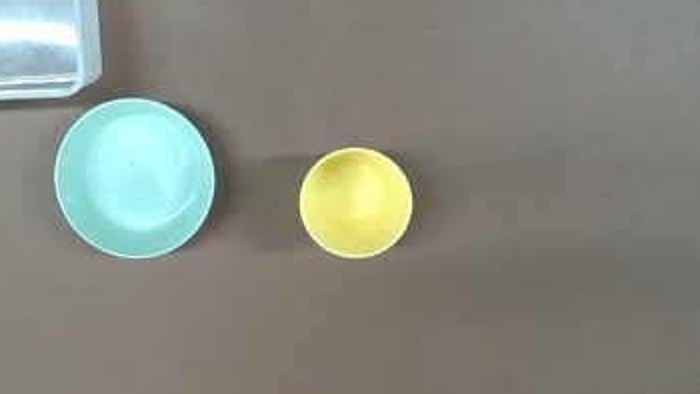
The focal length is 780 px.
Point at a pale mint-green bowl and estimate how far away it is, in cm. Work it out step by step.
Position in the image: (133, 167)
Edge pixels: (55, 178), (215, 178)
Size in the image = 215 − 55 = 160 px
True size ≈ 12.0 cm
Depth = focal length × true size / size in the image = 780 × 12.0 / 160 = 58.5 cm
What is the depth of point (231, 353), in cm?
63.6
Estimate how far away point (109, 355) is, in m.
0.639
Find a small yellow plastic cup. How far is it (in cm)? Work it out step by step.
Position in the image: (355, 197)
Edge pixels: (357, 149), (357, 257)
Size in the image = 257 − 149 = 108 px
True size ≈ 8.0 cm
Depth = focal length × true size / size in the image = 780 × 8.0 / 108 = 57.8 cm
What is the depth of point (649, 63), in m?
0.590
